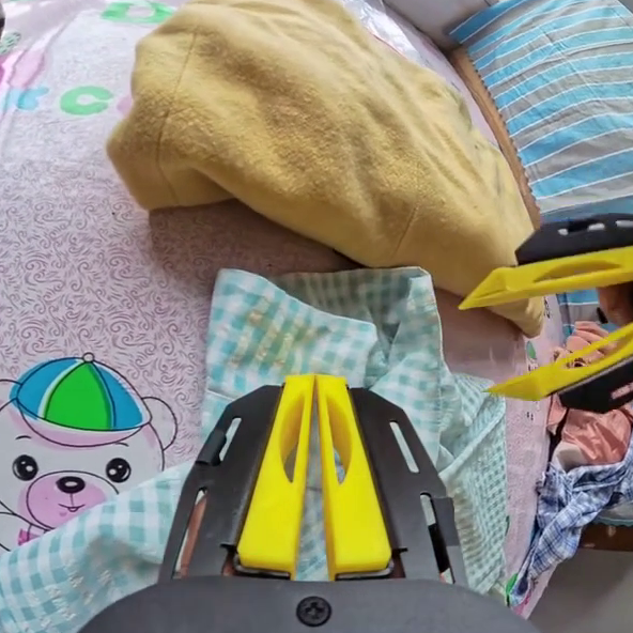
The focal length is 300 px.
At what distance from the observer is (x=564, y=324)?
3.031 ft

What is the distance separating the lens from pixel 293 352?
0.725ft

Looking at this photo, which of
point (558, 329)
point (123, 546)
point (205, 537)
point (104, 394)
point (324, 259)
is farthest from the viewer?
point (558, 329)

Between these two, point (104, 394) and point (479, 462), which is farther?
point (479, 462)

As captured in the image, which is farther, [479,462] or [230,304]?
[479,462]

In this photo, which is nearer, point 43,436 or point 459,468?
point 43,436

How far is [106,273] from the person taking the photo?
0.164 metres

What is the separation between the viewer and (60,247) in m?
0.150

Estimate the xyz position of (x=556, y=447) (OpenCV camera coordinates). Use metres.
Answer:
(0.641, 0.302, 0.591)

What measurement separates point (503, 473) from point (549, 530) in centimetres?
35.0

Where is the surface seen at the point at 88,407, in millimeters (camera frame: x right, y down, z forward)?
(-131, 45, 136)

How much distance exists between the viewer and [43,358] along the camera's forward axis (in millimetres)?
128

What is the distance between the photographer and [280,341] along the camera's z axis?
214 mm

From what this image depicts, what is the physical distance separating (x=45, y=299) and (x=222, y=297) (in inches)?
4.47

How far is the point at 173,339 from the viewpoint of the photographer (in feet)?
0.585

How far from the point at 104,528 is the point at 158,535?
0.091ft

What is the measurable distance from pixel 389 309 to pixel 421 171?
12.3cm

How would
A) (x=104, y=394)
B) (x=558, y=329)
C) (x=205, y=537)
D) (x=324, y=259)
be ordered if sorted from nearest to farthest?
(x=205, y=537)
(x=104, y=394)
(x=324, y=259)
(x=558, y=329)

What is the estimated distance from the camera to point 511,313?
405 millimetres

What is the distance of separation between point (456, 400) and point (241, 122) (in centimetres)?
29.3

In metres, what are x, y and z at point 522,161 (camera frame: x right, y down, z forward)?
(0.795, -0.650, 0.973)

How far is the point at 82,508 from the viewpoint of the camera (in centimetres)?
11.4

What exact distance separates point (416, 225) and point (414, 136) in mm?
91
